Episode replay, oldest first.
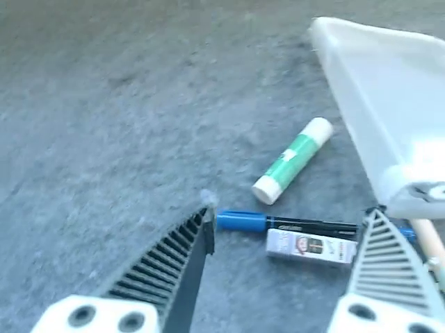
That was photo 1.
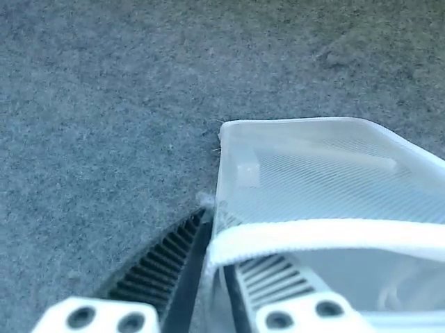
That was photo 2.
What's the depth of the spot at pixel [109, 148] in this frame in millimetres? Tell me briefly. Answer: Maybe 310 millimeters.
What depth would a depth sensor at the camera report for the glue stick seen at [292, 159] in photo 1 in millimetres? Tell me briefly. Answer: Close to 238 millimeters.
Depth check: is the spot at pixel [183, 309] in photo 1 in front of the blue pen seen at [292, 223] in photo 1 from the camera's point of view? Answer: yes
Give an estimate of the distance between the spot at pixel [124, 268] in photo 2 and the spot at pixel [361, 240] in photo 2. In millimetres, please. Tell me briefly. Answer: Close to 71 millimeters.
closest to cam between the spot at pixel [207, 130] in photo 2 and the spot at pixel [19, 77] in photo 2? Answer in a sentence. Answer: It looks like the spot at pixel [207, 130] in photo 2 is nearer.
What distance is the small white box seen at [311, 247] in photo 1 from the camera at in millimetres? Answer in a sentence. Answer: It's 208 millimeters away.
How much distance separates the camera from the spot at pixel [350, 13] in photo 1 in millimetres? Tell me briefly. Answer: About 340 millimeters.
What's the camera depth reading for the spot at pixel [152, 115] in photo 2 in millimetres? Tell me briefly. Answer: 315 millimeters, roughly.
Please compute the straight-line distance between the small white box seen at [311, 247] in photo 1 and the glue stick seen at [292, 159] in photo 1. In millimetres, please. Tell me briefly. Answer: About 66 millimeters.
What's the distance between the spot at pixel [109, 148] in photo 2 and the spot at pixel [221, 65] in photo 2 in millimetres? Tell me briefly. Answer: Approximately 140 millimeters.
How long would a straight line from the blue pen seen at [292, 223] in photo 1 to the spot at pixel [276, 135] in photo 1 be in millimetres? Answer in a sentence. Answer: I get 83 millimeters.
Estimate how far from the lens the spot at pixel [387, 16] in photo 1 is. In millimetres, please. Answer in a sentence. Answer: The spot at pixel [387, 16] in photo 1 sits about 334 millimeters away.
